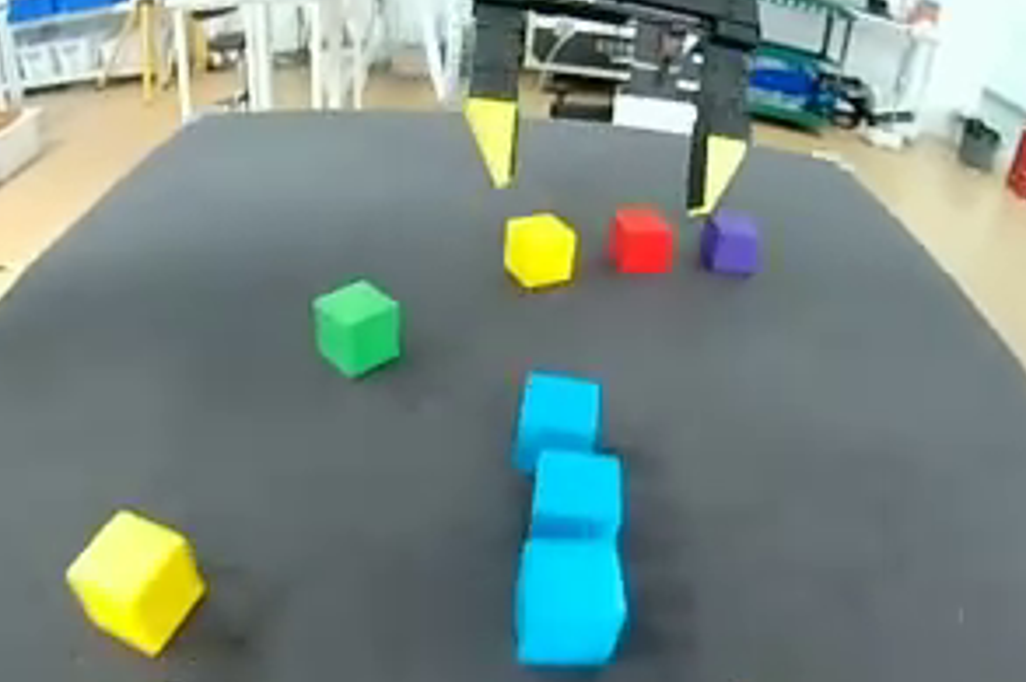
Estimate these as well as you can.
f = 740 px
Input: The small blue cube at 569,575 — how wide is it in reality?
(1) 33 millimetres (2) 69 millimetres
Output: (1) 33 millimetres
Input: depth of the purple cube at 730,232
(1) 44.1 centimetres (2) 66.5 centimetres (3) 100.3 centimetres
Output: (1) 44.1 centimetres
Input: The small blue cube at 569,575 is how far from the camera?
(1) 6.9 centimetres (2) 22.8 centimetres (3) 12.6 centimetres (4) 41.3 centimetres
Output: (2) 22.8 centimetres
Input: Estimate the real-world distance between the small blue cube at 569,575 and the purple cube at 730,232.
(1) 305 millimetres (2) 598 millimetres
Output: (1) 305 millimetres
